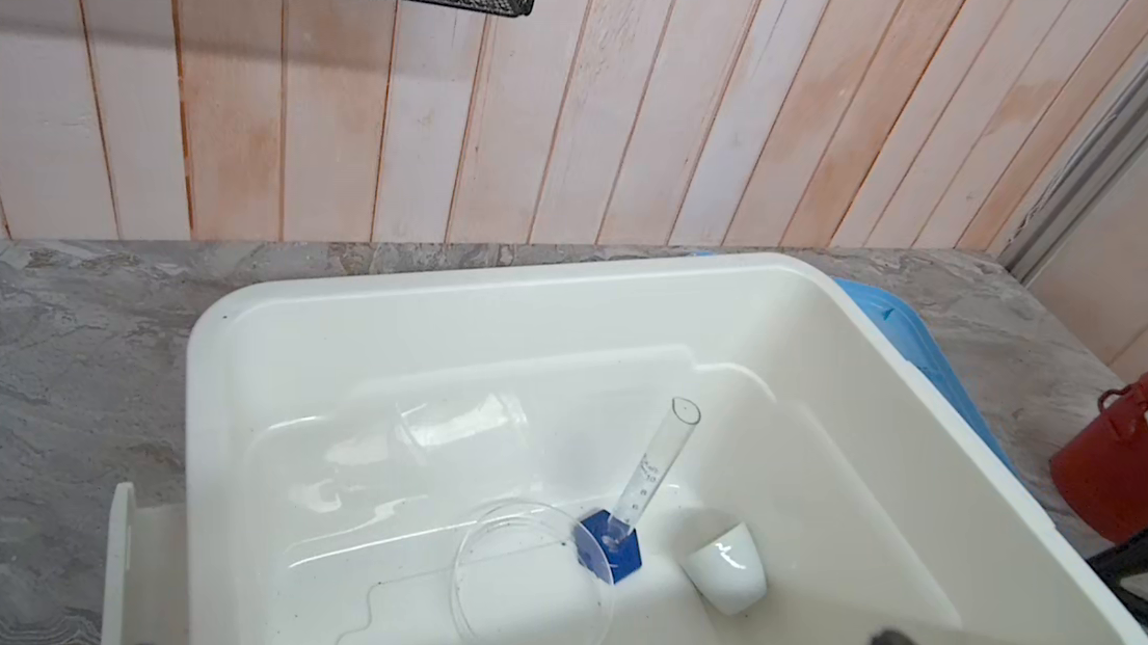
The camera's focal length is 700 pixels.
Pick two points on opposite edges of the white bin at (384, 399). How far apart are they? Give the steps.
Physical size ~ 35.6 cm
Edges: (117, 583), (1081, 560)
Apparent size = sqrt((1081 - 117)**2 + (583 - 560)**2) = 964 px
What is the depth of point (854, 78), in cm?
62.9
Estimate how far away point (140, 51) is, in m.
0.453
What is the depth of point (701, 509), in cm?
46.5
